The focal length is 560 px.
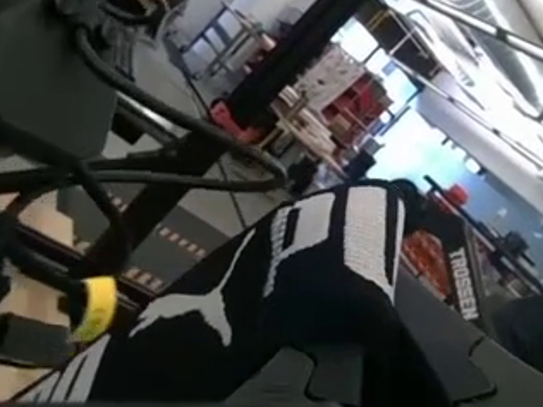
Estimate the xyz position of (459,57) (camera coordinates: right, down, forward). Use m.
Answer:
(1.610, -1.248, 4.614)

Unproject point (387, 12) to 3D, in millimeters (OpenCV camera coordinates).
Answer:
(1020, -1667, 4777)

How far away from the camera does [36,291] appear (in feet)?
2.363

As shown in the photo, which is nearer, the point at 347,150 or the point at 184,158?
the point at 184,158

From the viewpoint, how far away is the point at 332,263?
89mm

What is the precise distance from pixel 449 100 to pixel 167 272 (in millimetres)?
3080

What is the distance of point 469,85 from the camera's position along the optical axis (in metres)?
4.591

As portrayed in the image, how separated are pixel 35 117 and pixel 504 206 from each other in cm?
460.8

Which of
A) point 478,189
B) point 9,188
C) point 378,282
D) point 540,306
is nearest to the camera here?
point 378,282

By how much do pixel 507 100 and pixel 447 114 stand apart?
505mm

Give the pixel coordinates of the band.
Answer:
[299, 279]

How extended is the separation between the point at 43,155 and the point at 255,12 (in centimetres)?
471.0

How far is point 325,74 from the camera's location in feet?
16.643

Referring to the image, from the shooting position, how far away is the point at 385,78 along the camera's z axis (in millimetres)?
4840

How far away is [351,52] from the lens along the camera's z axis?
4994mm

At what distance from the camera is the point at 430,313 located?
8.0 centimetres

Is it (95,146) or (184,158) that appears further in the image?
(184,158)

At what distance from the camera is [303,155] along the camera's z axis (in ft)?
17.483
